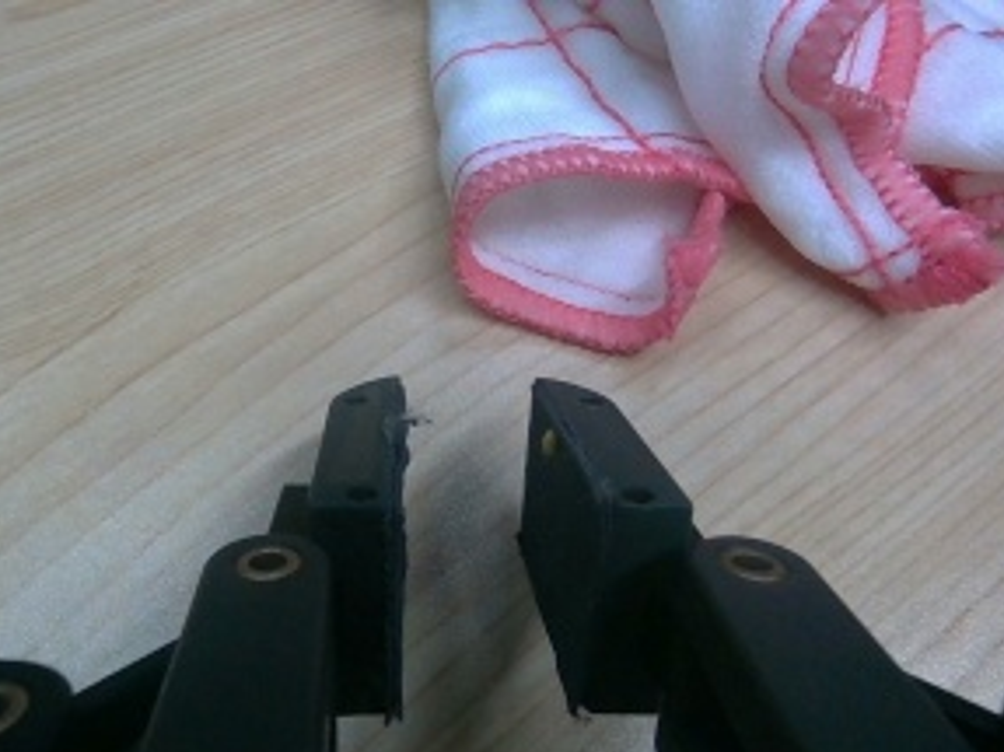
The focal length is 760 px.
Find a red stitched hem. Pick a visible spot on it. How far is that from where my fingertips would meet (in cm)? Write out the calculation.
Where the fingertips would meet: at (460, 470), depth ≈ 11.4 cm
Red stitched hem: at (613, 334), depth ≈ 12.3 cm
Forward = object depth - fingertip depth = 12.3 - 11.4 = 0.9 cm
Right of the fingertips ≈ 2.6 cm
Down from the fingertips ≈ -2.2 cm
Straight-line distance = √(forward² + right² + down²) = √(0.9² + 2.6² + (-2.2)²) = 3.5 cm
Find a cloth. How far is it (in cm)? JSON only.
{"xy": [918, 127], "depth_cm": 12.8}
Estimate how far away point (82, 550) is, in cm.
11.0
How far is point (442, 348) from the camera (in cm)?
12.6
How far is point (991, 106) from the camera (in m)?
0.123
